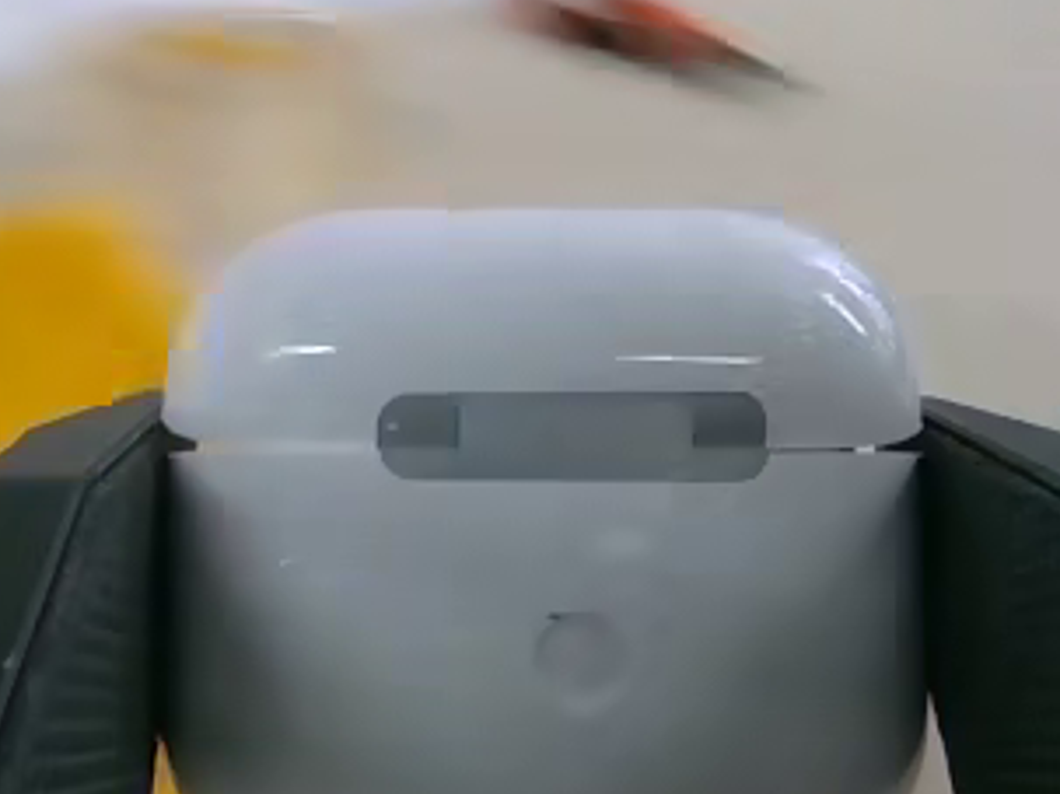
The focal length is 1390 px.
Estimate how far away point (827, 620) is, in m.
0.088
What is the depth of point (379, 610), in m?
0.088
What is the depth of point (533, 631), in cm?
8.7
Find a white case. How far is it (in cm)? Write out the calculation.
Pixel: (547, 561)
Edges: (174, 563), (919, 556)
Size in pixels = √((919 - 174)² + (563 - 556)²) = 745 px
Actual size ≈ 4.9 cm
Depth = focal length · actual size / size in pixels = 1390 · 4.9 / 745 = 9.1 cm
